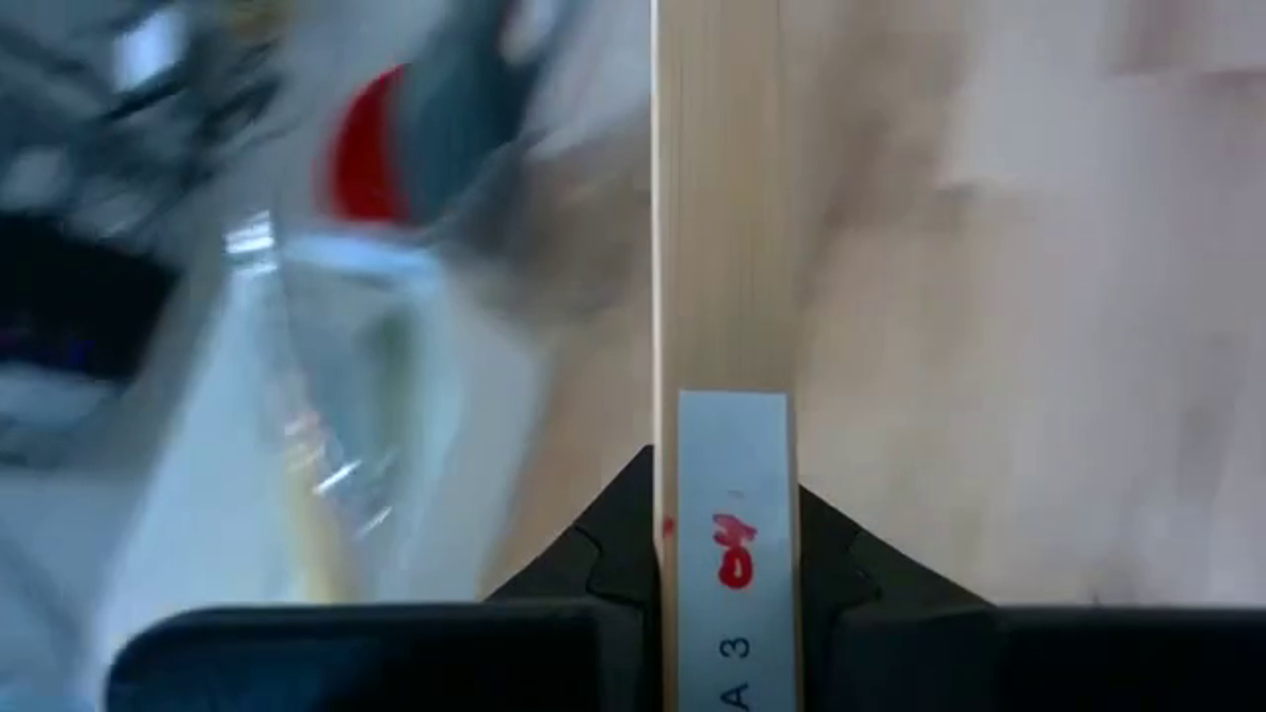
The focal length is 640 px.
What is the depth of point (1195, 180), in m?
0.20
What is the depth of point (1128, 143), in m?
0.21
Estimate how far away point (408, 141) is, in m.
0.27
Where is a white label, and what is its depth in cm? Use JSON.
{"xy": [736, 566], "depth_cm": 6.5}
